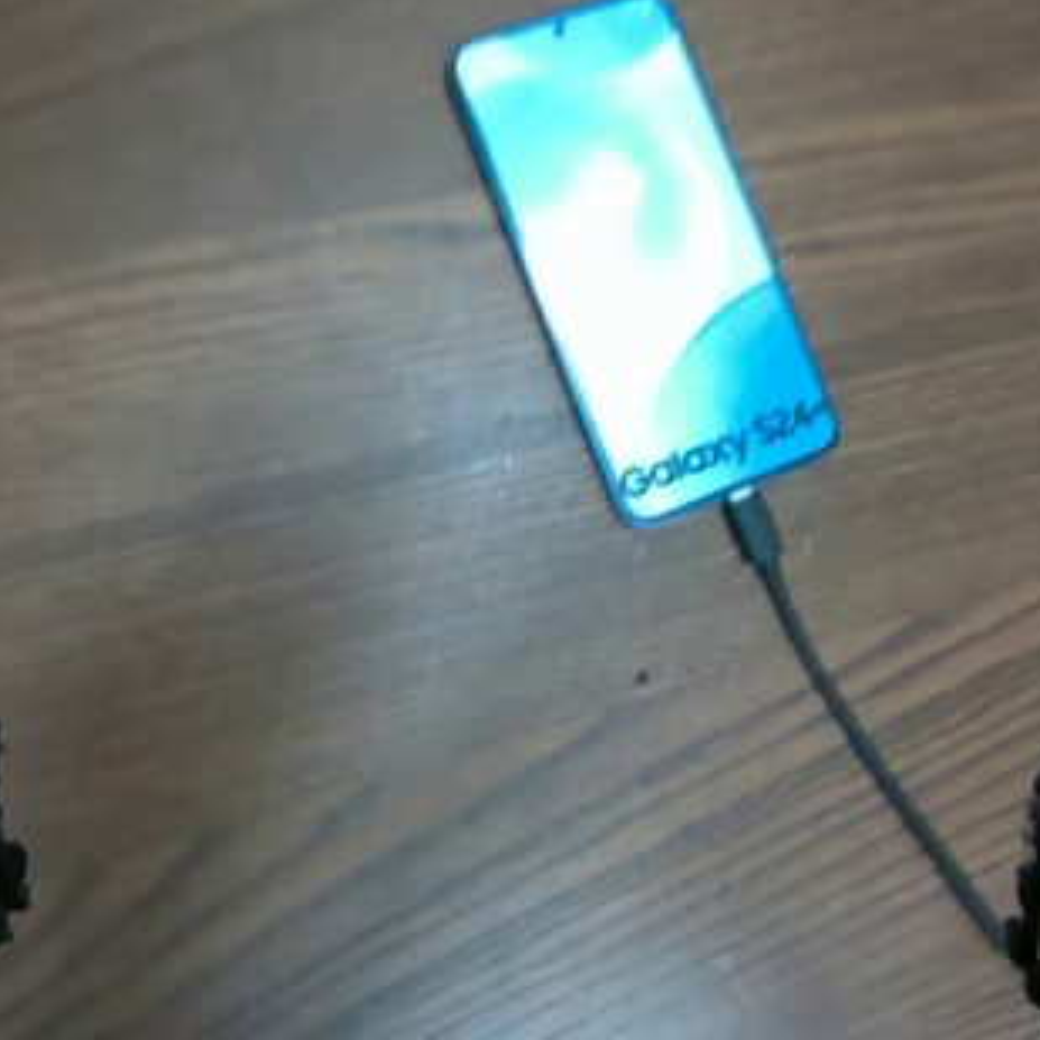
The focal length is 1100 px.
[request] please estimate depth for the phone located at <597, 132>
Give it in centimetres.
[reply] 34.0 cm.
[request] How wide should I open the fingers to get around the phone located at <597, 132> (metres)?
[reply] Approximately 0.075 m.
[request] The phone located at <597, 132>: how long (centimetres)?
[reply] Around 15.7 cm long.
